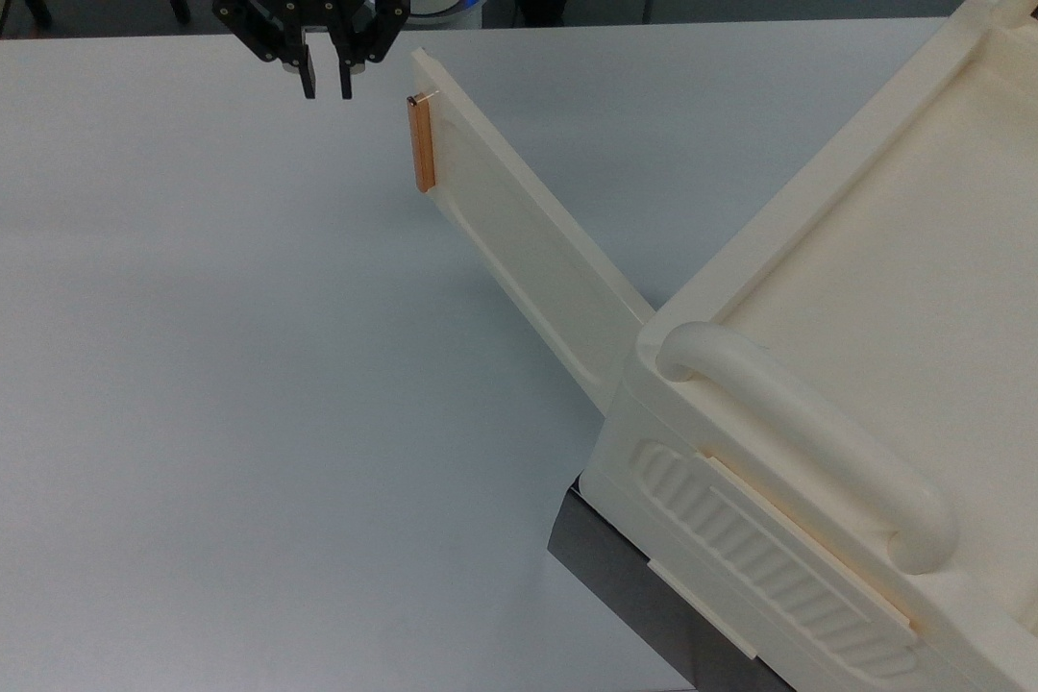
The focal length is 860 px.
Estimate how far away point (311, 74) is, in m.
0.66
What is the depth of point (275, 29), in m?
0.62
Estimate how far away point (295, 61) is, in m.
0.63
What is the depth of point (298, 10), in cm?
57.4
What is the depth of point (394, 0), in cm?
58.5
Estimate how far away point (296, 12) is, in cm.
57.6
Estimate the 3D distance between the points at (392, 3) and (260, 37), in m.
0.10
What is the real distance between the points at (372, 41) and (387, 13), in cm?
2.9
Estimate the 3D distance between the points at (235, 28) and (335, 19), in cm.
7.3
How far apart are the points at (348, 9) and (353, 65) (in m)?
0.05
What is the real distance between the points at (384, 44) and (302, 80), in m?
0.07
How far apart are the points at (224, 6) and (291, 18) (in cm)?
4.5
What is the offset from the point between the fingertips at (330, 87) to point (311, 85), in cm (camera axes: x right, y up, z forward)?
-1.2, -0.2, -1.3
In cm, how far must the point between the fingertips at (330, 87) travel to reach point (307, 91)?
2.1
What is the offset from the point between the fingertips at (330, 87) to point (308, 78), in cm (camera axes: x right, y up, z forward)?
-1.2, 0.1, -2.2
